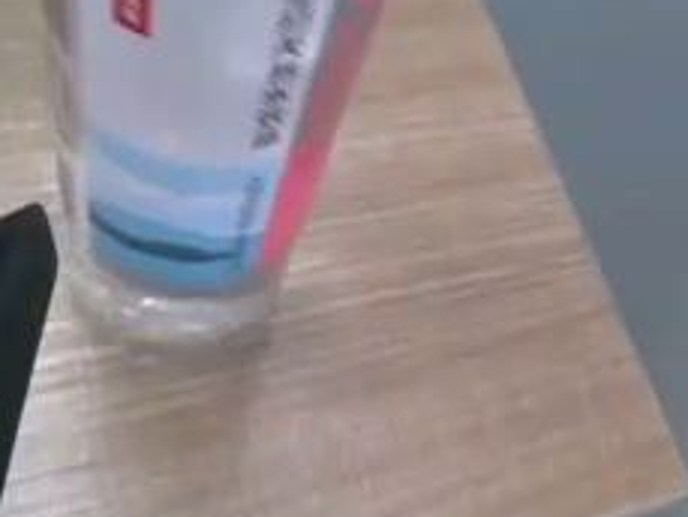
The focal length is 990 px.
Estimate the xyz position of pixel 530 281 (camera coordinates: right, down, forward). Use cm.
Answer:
(5.3, 0.6, 27.7)

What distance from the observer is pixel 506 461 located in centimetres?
25.4

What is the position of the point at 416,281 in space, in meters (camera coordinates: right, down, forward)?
(0.020, 0.006, 0.268)

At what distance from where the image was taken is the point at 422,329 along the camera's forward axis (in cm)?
26.3

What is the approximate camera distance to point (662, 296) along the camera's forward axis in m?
1.168

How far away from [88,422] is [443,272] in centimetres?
10.3

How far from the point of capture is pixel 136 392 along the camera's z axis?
239mm

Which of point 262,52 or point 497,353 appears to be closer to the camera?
point 262,52

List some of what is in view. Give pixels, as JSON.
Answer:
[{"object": "water bottle", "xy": [217, 46]}]

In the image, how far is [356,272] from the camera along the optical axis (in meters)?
0.265

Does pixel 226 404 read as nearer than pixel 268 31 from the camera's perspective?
No

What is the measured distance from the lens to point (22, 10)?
0.271m

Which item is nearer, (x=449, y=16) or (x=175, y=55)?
(x=175, y=55)

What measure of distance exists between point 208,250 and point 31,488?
0.074 meters

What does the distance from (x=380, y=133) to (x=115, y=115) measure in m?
0.124

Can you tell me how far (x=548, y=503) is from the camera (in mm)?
252

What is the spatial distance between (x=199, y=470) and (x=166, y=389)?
0.022m

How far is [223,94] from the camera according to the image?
0.527 feet
